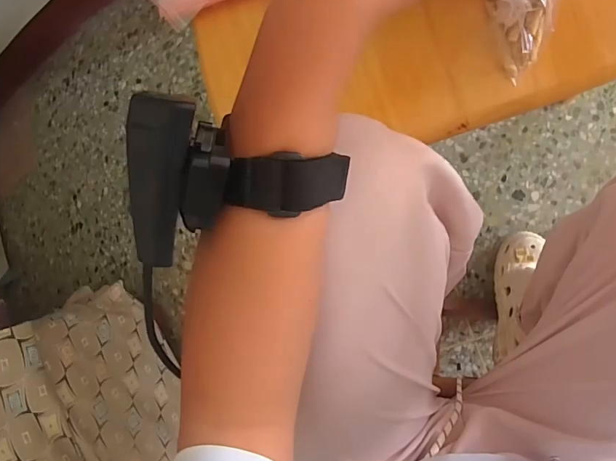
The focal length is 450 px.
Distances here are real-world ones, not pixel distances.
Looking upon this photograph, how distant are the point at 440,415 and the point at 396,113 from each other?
267 mm

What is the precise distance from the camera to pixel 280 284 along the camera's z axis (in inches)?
8.09

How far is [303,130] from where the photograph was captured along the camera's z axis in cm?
18.9

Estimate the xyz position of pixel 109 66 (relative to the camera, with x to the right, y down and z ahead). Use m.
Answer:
(-0.484, -0.365, 0.914)

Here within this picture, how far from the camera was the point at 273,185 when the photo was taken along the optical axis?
7.29 inches

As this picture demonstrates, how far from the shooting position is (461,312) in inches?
29.55

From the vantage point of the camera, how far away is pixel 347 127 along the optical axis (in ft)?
0.768

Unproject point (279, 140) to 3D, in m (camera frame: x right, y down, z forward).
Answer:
(-0.013, -0.037, 0.186)

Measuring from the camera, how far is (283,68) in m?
0.183

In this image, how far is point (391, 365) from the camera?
0.278 metres

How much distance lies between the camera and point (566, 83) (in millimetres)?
289

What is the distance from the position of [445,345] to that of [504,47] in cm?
61.0

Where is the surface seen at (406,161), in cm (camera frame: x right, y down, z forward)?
(5.5, -3.9, 24.6)

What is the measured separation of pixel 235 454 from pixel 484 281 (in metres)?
0.639

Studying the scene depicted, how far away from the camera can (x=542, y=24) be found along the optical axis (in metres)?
0.269
